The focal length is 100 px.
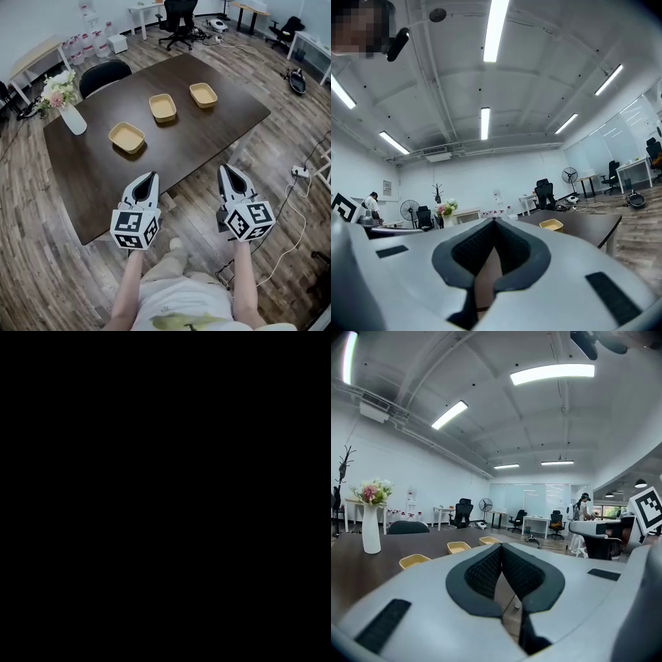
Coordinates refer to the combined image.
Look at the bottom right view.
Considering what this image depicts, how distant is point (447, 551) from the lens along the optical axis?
0.49 m

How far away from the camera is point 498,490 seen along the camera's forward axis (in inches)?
215.38

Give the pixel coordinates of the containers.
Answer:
(415, 560)

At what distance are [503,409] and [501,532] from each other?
160.73 inches

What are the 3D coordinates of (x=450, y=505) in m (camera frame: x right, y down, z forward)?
(-1.823, 0.351, 3.715)

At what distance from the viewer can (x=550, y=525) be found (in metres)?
3.52

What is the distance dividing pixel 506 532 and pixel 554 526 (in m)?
1.94

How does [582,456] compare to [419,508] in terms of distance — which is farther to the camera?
[582,456]

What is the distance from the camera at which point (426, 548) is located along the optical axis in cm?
45.1

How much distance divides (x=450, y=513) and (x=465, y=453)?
2.65 metres

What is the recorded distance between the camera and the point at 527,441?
346.5 centimetres

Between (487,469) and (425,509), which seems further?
(487,469)

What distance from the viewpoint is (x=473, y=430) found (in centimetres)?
313.1

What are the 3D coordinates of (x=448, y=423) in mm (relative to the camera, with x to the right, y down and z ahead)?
(-1689, -2526, 2743)

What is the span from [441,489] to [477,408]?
9.623 feet

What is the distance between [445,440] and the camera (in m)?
3.20

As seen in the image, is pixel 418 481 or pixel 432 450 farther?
pixel 432 450

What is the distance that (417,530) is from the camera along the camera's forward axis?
791 mm
